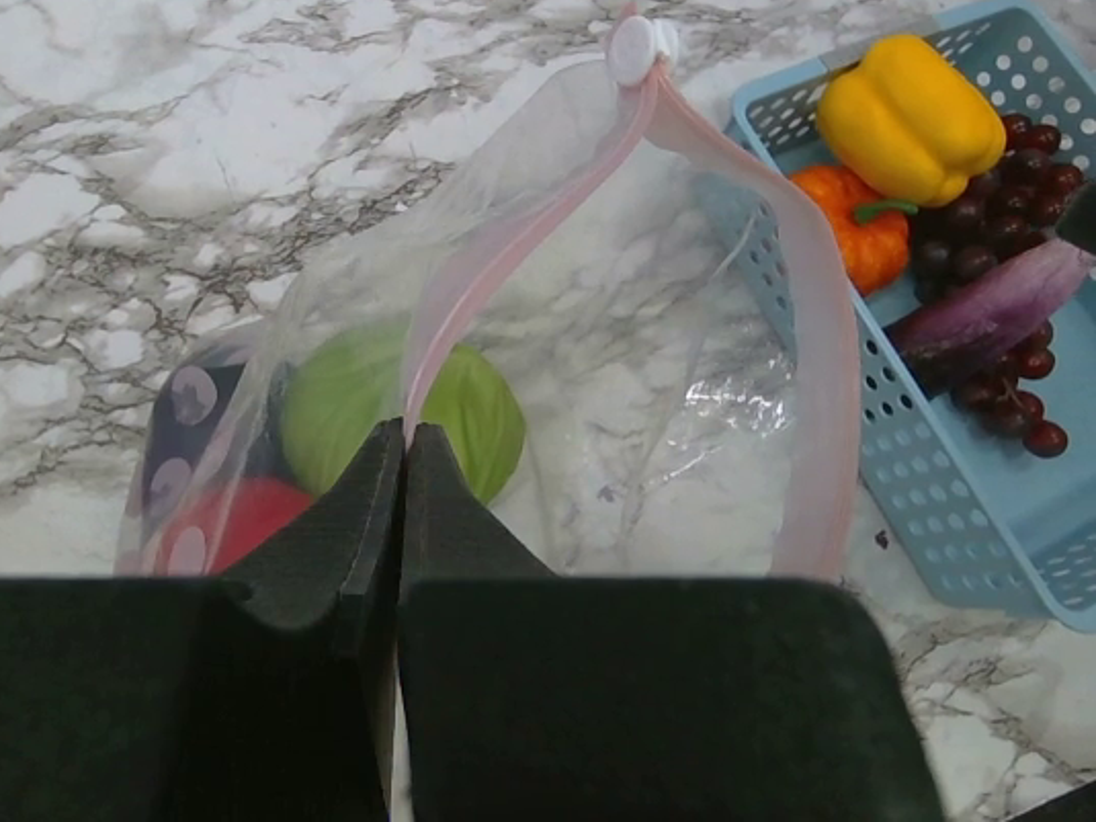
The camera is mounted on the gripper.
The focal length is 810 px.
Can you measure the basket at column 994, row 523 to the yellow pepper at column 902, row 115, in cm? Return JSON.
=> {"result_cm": 20.2}
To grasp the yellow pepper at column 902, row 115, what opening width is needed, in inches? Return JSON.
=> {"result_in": 3.3}
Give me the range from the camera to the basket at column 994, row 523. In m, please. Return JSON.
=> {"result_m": 0.353}
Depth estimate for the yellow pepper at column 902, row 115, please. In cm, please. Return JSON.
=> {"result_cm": 40.4}
